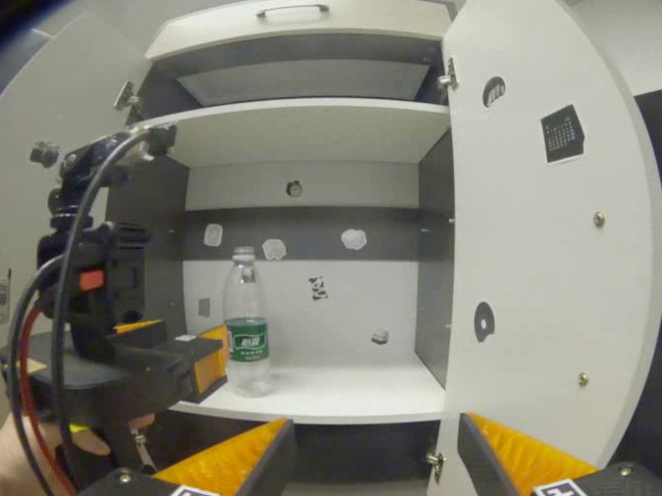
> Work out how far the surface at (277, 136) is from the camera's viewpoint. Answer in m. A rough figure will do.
0.51 m
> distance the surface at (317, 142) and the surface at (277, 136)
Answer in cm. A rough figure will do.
7 cm
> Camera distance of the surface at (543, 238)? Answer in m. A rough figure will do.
0.18 m
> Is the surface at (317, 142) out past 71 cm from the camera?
no
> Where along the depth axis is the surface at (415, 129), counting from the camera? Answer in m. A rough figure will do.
0.46 m
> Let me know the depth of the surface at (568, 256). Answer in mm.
148 mm
